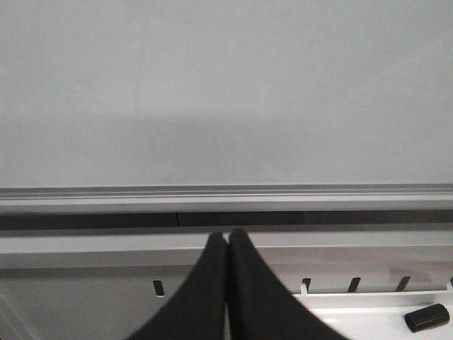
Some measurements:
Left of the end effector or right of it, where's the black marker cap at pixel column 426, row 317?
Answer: Hmm, right.
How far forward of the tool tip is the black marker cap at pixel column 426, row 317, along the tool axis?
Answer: Looks like 11.5 cm.
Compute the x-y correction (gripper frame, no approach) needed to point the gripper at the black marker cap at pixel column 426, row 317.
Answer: The gripper should go 15.7 cm to the right and 14.1 cm down.
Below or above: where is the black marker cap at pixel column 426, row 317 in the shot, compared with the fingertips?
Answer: In the shot, the black marker cap at pixel column 426, row 317 is below the fingertips.
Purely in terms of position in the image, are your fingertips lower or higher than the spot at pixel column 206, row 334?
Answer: The fingertips are higher in the image.
